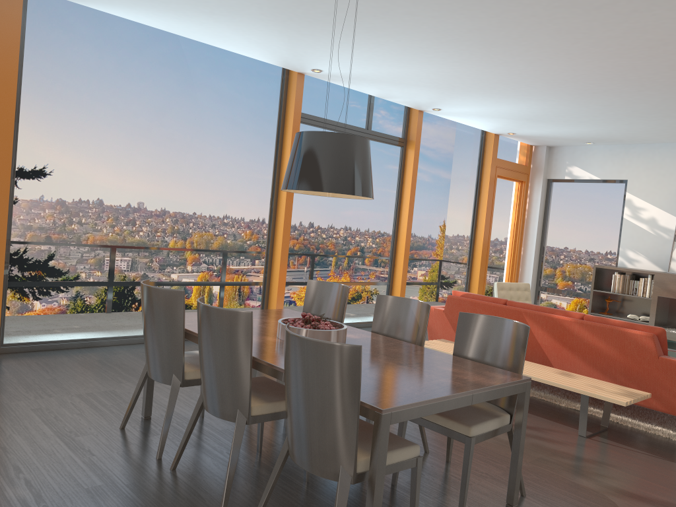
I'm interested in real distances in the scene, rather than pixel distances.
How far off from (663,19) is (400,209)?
464 centimetres

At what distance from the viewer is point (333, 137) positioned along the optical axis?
331cm

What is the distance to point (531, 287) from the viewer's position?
10540mm

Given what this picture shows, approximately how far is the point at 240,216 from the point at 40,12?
2779 mm

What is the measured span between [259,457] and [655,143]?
8409mm

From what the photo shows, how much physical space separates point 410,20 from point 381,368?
121 inches

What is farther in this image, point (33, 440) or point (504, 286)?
point (504, 286)

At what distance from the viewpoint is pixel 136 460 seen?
10.8ft

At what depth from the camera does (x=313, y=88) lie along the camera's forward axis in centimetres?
729

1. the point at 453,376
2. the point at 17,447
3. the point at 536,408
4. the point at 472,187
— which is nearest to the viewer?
the point at 453,376

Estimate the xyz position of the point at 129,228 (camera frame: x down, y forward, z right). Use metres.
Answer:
(-0.20, 5.89, -2.10)

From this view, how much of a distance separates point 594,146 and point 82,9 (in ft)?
26.5

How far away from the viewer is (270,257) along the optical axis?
706 cm

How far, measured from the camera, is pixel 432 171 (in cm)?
900

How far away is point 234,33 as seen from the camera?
560 centimetres

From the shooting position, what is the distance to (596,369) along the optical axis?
4993mm

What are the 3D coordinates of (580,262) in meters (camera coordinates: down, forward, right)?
(0.24, 10.08, 4.18)

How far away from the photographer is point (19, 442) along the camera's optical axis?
3383mm

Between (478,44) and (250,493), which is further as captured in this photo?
(478,44)

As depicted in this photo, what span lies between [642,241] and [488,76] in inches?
187

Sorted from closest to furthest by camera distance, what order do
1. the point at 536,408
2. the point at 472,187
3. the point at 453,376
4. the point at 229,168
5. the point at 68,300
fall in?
the point at 453,376, the point at 536,408, the point at 68,300, the point at 229,168, the point at 472,187

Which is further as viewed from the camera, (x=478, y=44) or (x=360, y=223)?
(x=360, y=223)

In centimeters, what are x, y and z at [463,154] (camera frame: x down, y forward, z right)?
(-152, 949, 203)
